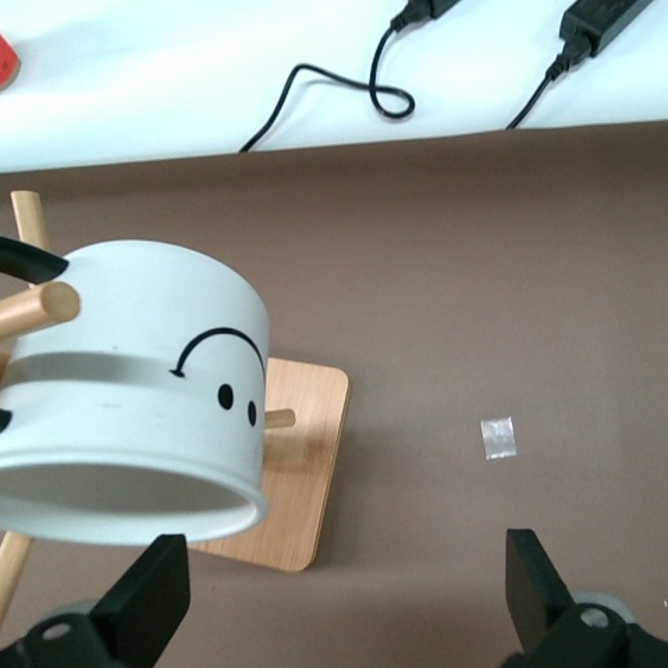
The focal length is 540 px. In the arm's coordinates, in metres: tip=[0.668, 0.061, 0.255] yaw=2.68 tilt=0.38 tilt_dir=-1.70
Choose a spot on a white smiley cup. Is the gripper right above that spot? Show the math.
White smiley cup: pixel (118, 434)
Spot straight below the gripper: (416, 508)
Offset right in the image ≈ -0.059 m
Offset up in the image ≈ 0.032 m
Image right, in the arm's axes = (cos(yaw), sin(yaw)) = (cos(2.68), sin(2.68)) = (-0.895, 0.445)
Image up, in the arm's axes = (-sin(yaw), cos(yaw)) = (-0.445, -0.895)
Move = offset right × image right + offset up × image up = -0.059 × (-0.895, 0.445) + 0.032 × (-0.445, -0.895) = (0.039, -0.055) m
Target = tip + move = (0.668, 0.061) + (0.039, -0.055) = (0.707, 0.006) m
Length of the move = √(0.039² + (-0.055)²) = 0.067 m
Lined up (within 0.02 m)? 0.067 ≥ 0.02, so no
